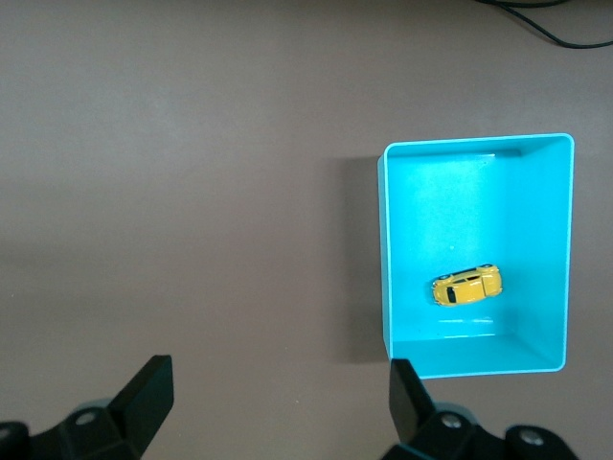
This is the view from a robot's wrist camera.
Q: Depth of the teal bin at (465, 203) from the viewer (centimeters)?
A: approximately 58 cm
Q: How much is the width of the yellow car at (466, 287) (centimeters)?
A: approximately 5 cm
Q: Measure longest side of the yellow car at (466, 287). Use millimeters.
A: approximately 102 mm
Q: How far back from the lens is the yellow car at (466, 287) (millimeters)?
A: approximately 556 mm
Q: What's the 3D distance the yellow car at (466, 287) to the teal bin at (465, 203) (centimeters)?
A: approximately 13 cm
